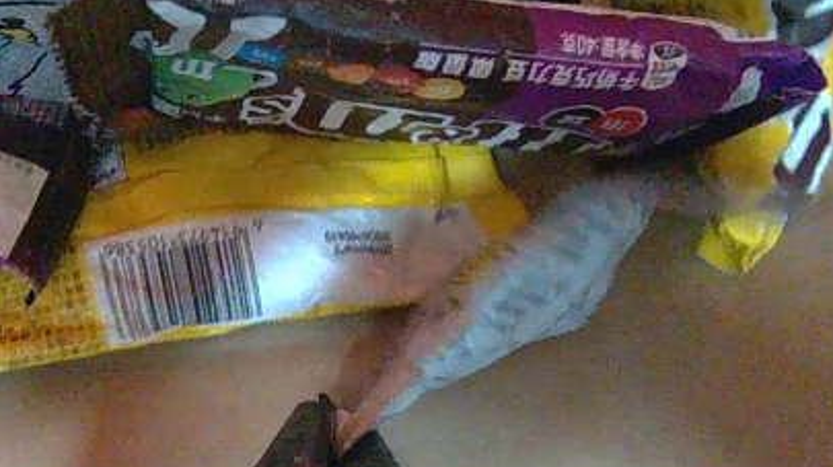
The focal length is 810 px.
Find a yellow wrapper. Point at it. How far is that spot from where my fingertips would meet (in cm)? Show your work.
Where the fingertips would meet: at (335, 433), depth ≈ 14.9 cm
Yellow wrapper: at (229, 231), depth ≈ 15.5 cm
Forward = object depth - fingertip depth = 15.5 - 14.9 = 0.6 cm
Right of the fingertips ≈ -2.0 cm
Down from the fingertips ≈ -3.8 cm
Distance = √(forward² + right² + down²) = √(0.6² + (-2.0)² + (-3.8)²) = 4.3 cm
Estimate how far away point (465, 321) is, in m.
0.153
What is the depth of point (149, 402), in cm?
16.5
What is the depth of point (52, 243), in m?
0.146
